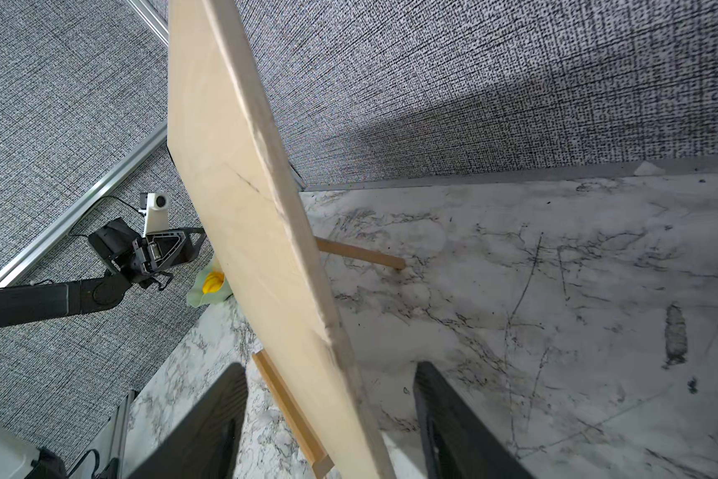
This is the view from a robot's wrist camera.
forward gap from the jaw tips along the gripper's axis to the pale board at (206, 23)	1.2 inches
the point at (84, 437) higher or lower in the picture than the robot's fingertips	lower
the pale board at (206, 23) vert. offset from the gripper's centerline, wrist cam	up by 3.9 inches
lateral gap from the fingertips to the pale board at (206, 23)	left by 1.4 inches
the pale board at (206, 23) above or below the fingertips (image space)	above
